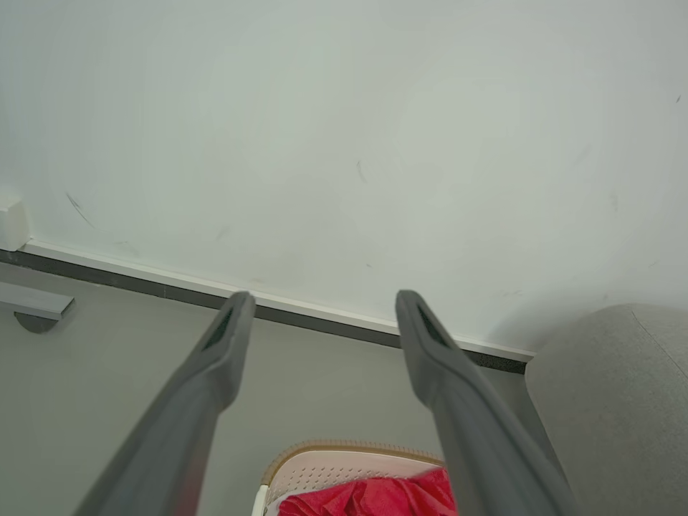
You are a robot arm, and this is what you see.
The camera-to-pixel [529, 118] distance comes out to 534mm.
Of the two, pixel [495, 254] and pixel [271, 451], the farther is pixel [495, 254].
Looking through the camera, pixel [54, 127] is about 514mm away.
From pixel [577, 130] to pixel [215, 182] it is 564mm.
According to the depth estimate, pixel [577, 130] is 546mm from the camera.
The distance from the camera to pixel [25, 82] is 476mm.
